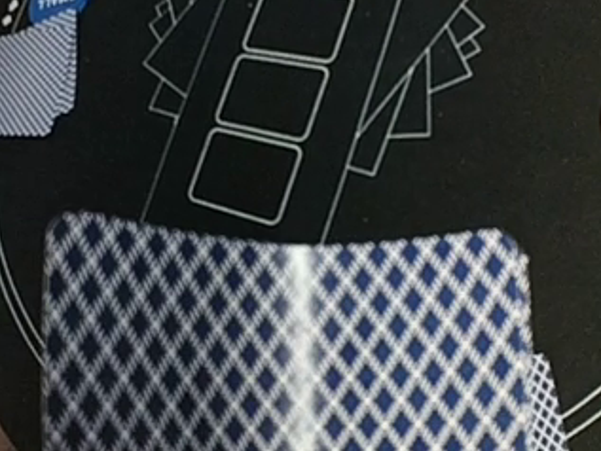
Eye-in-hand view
the spot at (450, 203)-to-spot at (275, 6) depth gap ... 47mm.
range to the spot at (84, 252) ... 67mm.
the spot at (556, 309) behind the spot at (236, 408) (depth) ... 140mm.
real distance the spot at (236, 408) to the spot at (450, 203) ... 175mm.
sensor-to-spot at (84, 91) distance ... 311mm.
the spot at (84, 91) ↔ the spot at (275, 6) distance ... 111mm.
the spot at (200, 216) depth ... 268mm.
